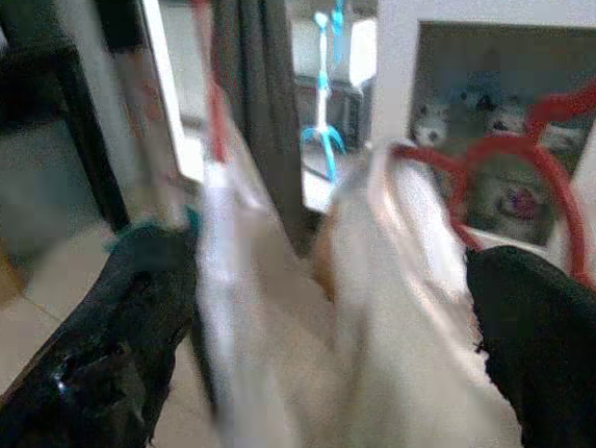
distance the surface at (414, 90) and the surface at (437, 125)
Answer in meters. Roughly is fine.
approx. 0.09 m
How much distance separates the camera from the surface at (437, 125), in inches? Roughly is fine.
approx. 28 in
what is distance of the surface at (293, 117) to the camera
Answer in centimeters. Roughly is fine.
approx. 104 cm
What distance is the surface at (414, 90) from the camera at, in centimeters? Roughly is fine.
approx. 65 cm
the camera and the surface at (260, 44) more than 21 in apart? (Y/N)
Y
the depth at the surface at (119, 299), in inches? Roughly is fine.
approx. 3 in
